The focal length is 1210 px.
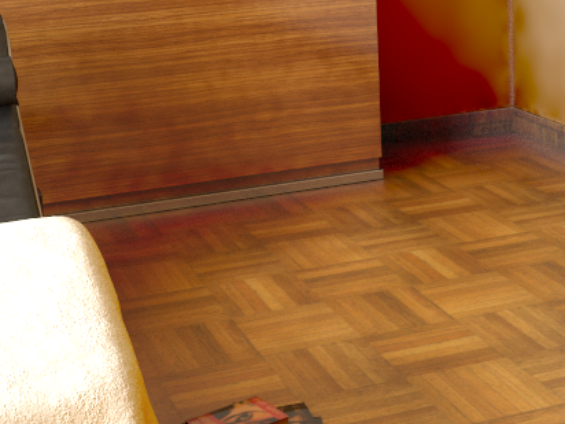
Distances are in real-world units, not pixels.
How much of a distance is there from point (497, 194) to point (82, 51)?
1486mm

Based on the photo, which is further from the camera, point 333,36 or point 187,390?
point 333,36

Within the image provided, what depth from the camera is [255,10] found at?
4.09 meters

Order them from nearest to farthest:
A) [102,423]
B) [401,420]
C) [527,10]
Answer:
[102,423]
[401,420]
[527,10]

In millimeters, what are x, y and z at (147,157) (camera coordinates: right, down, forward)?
(-456, -186, 4108)

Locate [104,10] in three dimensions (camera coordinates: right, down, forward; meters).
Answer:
(-0.58, -0.66, 3.93)

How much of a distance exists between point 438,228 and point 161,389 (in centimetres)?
131

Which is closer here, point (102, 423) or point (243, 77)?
point (102, 423)

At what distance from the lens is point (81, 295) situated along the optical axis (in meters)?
2.18

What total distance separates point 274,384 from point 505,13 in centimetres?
256

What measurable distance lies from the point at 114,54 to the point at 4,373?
210 centimetres

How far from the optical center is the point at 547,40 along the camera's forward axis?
4680 millimetres

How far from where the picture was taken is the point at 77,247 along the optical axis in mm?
2292

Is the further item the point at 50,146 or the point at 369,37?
the point at 369,37

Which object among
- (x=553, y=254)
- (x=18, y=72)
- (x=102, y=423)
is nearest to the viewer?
(x=102, y=423)

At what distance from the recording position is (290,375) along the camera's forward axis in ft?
9.50

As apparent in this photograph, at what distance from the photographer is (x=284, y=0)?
4.12m

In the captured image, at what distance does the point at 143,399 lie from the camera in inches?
81.1

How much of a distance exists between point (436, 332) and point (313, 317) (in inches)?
13.1

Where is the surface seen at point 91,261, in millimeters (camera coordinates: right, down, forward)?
(-352, 88, 2266)

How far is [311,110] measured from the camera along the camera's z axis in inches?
168

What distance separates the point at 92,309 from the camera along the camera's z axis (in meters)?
2.15

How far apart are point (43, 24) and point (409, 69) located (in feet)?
5.25
